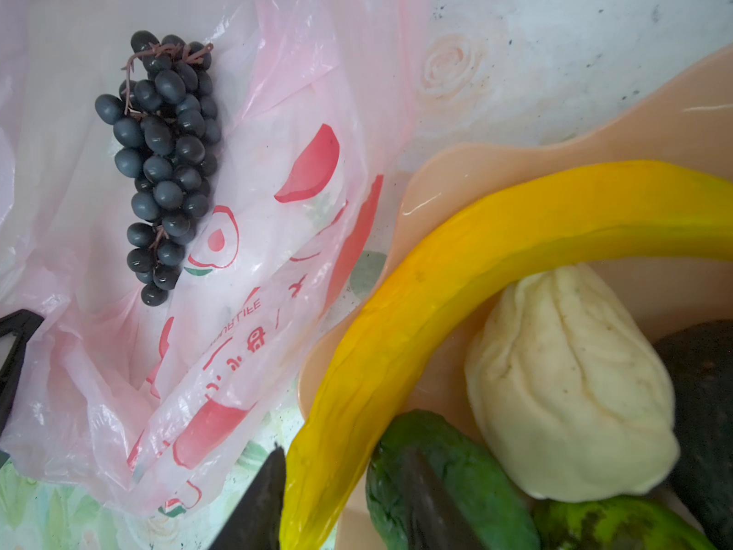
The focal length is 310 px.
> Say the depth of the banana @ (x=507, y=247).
108mm.
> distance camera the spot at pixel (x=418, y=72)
196mm.
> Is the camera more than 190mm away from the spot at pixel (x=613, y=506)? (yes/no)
No.
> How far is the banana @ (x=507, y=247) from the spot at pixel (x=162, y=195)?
211mm.
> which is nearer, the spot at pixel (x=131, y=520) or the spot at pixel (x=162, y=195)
The spot at pixel (x=162, y=195).
